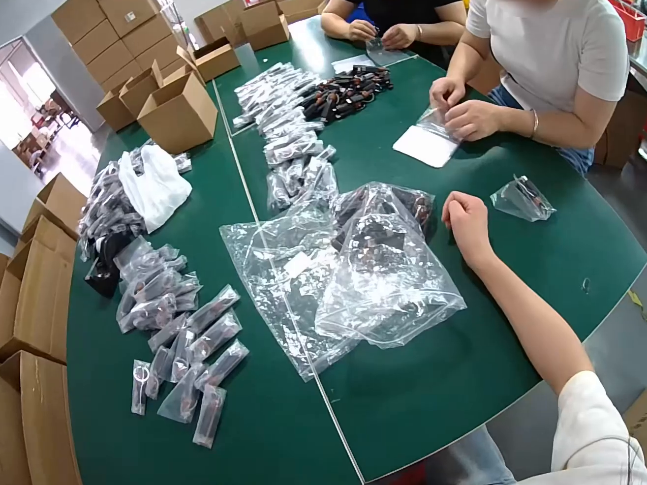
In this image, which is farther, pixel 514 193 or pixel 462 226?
pixel 514 193

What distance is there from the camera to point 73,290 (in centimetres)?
59.8

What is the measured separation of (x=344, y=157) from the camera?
1.913 feet

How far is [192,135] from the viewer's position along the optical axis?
0.72m

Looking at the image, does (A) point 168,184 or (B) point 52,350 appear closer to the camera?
(A) point 168,184

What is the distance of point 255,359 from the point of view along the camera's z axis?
408 mm

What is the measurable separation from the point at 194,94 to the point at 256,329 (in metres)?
0.64

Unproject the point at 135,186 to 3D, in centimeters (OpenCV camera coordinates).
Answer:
(-43.8, -13.0, 59.8)

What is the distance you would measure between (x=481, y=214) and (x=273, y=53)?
1.06m

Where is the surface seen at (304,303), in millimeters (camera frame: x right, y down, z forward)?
(-28, 91, 445)

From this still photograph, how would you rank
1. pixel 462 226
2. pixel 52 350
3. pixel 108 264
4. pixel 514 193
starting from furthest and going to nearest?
pixel 52 350, pixel 108 264, pixel 514 193, pixel 462 226

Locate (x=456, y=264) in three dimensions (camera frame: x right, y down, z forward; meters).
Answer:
(0.193, 0.032, 0.408)

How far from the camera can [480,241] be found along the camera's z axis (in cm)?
36.2

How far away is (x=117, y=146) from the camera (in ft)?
3.34

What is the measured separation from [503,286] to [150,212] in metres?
0.69

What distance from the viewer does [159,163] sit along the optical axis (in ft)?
2.02

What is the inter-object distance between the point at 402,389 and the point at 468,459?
0.698ft

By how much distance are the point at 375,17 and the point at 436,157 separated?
0.75 m

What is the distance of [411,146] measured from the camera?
545mm

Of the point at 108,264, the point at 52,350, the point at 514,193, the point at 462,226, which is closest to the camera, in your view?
the point at 462,226

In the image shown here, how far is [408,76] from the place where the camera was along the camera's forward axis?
27.51 inches

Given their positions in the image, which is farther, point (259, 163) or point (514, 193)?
point (259, 163)

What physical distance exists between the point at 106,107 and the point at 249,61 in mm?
642
